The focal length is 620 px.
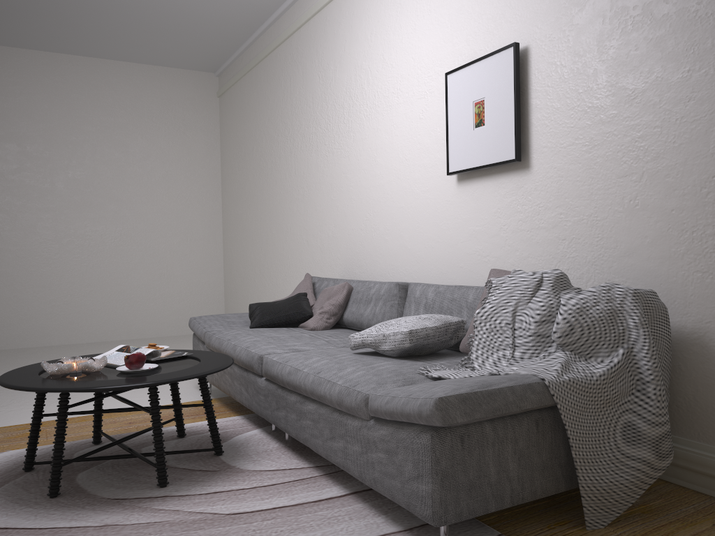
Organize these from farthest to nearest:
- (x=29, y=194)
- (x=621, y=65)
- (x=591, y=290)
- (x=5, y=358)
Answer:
1. (x=29, y=194)
2. (x=5, y=358)
3. (x=621, y=65)
4. (x=591, y=290)

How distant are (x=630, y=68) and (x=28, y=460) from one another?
9.82 ft

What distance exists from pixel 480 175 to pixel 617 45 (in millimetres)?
994

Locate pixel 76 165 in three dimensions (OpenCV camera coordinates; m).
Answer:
(-3.41, -1.15, 6.90)

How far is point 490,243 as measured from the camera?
3.29m

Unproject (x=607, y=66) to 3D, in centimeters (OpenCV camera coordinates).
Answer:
(95, -85, 261)

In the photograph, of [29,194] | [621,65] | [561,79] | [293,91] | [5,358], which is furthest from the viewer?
[29,194]

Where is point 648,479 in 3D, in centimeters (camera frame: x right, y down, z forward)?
(88, 70, 204)

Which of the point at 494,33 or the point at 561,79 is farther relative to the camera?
the point at 494,33

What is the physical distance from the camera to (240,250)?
710cm

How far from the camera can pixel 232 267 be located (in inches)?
291

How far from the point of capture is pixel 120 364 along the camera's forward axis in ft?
8.94

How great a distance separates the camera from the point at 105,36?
6332 mm

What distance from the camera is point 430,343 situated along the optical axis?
267 centimetres

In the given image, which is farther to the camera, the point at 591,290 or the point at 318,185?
the point at 318,185

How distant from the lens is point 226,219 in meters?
7.55

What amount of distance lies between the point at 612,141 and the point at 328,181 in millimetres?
2796

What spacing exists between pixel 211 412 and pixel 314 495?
2.38ft

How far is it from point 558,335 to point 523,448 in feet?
1.42

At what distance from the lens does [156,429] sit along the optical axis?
2.44m

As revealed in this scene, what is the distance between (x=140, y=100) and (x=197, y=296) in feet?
7.90

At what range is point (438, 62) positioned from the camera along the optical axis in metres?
3.65
